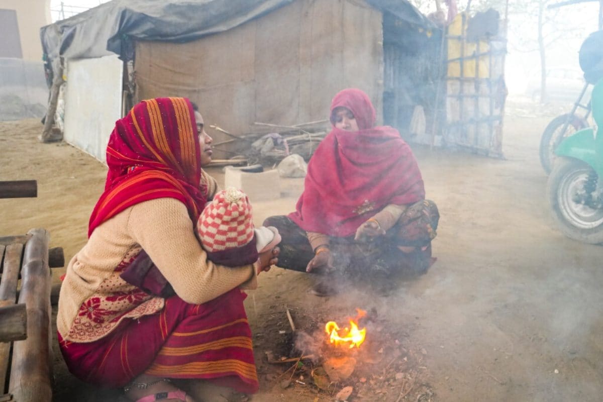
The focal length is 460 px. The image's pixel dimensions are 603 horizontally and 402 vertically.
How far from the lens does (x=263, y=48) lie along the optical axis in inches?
308

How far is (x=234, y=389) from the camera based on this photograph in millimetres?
2088

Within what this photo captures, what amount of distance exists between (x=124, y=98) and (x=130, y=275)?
19.9 feet

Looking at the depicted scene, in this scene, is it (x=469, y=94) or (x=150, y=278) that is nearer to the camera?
(x=150, y=278)

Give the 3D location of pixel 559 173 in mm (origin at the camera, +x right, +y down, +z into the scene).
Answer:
(2574, -273, 4570)

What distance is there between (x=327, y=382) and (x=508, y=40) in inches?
344

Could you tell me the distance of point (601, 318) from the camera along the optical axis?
276 centimetres

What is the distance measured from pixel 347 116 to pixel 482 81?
688 cm

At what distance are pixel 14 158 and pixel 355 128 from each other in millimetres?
7915

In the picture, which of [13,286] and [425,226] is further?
[425,226]

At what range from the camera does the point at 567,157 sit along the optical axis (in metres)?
4.48

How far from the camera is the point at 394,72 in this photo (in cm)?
1020

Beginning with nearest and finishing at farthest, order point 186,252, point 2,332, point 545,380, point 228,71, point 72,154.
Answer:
point 2,332 → point 186,252 → point 545,380 → point 228,71 → point 72,154

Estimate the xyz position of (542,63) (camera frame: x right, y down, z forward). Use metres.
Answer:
(8.19, -4.68, 15.55)

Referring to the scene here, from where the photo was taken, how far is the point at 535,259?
379cm

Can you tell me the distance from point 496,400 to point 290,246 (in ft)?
5.20

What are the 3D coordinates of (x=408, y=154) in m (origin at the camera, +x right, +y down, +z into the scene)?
(0.76, -0.33, 3.25)

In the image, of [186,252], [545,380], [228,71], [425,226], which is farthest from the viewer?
[228,71]

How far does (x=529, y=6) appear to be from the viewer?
48.3 ft

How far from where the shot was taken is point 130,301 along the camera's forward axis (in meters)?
1.90

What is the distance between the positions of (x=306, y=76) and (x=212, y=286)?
702cm

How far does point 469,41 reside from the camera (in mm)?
9062

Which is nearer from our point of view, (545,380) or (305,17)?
(545,380)
